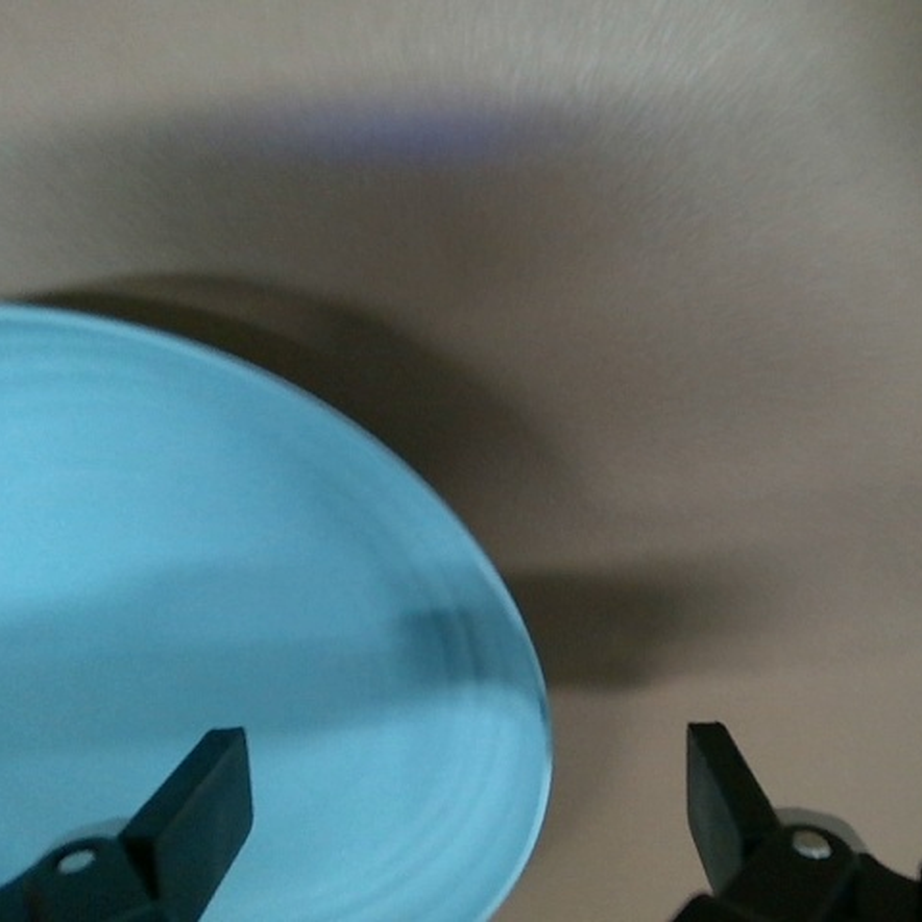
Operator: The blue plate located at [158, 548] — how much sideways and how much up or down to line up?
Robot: left 7.3cm, up 3.9cm
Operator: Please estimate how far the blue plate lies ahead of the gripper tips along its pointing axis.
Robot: 1.3cm
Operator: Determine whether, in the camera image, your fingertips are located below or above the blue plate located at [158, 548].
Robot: below
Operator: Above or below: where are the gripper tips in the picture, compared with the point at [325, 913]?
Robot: above
